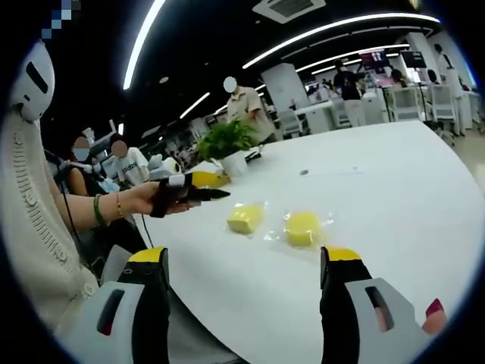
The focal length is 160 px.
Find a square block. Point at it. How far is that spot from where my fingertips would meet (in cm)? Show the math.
Where the fingertips would meet: at (257, 245), depth ≈ 12.8 cm
Square block: at (245, 219), depth ≈ 43.0 cm
Ahead = object depth - fingertip depth = 43.0 - 12.8 = 30.2 cm
Right of the fingertips ≈ -0.8 cm
Down from the fingertips ≈ 5.4 cm
Total distance = √(ahead² + right² + down²) = √(30.2² + (-0.8)² + 5.4²) = 30.7 cm
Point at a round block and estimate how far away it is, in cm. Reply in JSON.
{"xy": [302, 227], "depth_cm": 31.1}
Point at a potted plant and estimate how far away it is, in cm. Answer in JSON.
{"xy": [227, 140], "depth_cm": 85.8}
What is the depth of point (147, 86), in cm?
277.5
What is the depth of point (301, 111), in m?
3.119
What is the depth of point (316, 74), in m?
4.795
